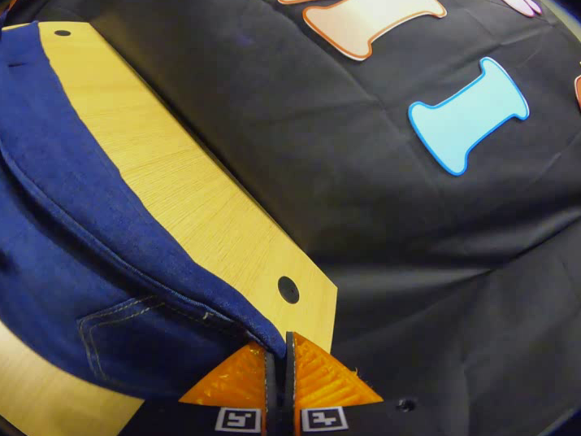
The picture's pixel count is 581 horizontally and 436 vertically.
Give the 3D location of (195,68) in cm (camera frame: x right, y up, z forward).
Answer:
(-17.8, 32.3, 39.4)

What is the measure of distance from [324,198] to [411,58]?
1.134ft

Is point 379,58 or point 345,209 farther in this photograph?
point 345,209

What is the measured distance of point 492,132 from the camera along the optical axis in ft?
1.180

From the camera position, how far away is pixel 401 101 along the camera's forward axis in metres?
0.370

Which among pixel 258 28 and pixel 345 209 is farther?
pixel 345 209

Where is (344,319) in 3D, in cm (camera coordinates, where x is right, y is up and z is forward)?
(16.8, -35.4, 73.7)

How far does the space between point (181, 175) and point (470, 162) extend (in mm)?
534

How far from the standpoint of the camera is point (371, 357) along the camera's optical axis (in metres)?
0.668

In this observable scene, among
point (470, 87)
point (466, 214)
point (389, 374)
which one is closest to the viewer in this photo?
point (470, 87)

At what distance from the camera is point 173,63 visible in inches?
15.49

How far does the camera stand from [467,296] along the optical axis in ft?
1.919

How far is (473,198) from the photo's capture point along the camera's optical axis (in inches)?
17.49

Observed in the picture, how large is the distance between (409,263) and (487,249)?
0.227 m

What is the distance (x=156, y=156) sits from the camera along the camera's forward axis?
0.380 meters

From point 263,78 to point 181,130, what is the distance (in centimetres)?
21.4

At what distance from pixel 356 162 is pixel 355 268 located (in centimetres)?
31.6

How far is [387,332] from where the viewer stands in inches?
27.31

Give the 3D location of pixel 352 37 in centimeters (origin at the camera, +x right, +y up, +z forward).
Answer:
(10.3, 33.6, 31.8)

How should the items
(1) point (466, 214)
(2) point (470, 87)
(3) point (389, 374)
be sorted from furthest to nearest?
(3) point (389, 374) → (1) point (466, 214) → (2) point (470, 87)

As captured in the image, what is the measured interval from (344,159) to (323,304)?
0.336 meters

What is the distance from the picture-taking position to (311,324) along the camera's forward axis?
1.446ft

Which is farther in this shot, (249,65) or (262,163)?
(262,163)
